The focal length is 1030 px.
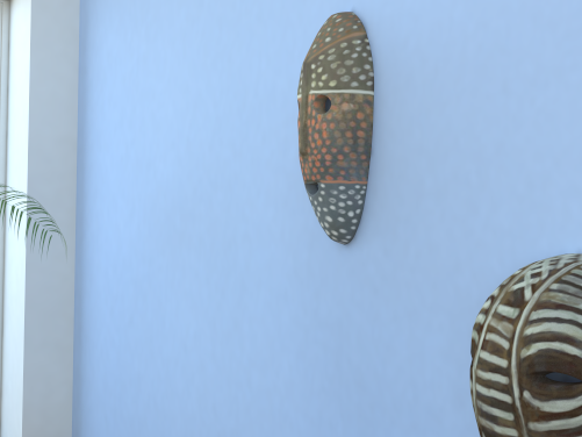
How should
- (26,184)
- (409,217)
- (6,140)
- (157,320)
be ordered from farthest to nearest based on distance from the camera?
(6,140)
(26,184)
(157,320)
(409,217)

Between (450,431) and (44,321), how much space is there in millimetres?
2669

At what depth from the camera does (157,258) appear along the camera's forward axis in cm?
351

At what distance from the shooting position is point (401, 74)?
2173 mm

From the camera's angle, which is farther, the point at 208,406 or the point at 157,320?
the point at 157,320

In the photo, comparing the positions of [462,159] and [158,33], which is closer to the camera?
[462,159]

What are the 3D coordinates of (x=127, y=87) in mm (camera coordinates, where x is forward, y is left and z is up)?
(3815, 598, 481)

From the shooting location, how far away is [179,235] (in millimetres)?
3329

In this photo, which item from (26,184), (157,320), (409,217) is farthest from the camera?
(26,184)

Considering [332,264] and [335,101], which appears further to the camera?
[332,264]

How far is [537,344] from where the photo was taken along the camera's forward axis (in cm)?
155

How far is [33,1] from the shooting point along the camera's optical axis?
4.30m

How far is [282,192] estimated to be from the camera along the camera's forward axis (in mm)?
2675

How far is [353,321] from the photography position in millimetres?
2351

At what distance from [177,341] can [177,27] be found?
101 cm

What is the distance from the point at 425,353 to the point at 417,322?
0.07 meters

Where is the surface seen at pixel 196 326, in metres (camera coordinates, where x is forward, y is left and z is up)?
(3.19, 0.28, -0.32)

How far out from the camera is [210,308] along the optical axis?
309 centimetres

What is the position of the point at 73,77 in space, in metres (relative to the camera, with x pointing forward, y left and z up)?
(4.38, 0.91, 0.59)

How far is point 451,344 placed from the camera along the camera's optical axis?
202 cm

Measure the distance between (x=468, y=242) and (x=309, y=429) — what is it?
2.62 feet

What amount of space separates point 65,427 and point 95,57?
152cm

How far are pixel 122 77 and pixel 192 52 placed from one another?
69 cm
